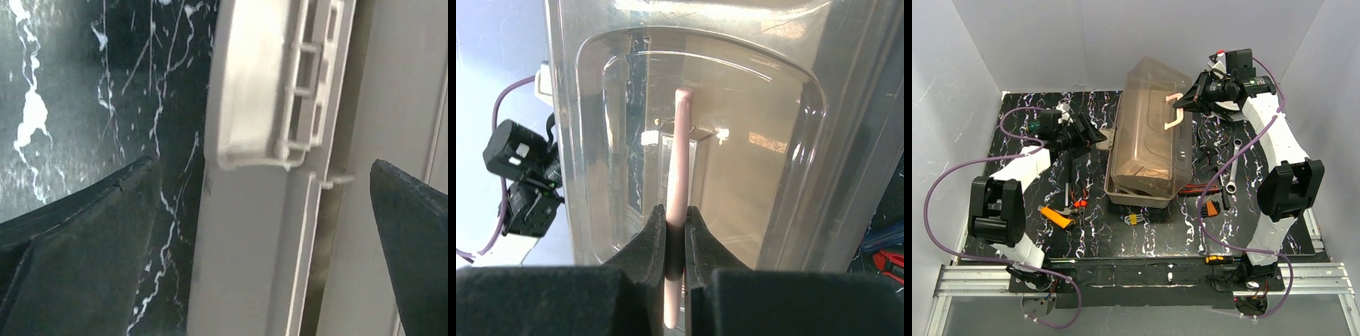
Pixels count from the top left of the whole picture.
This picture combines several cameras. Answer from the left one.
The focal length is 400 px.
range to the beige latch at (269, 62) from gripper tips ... 4 centimeters
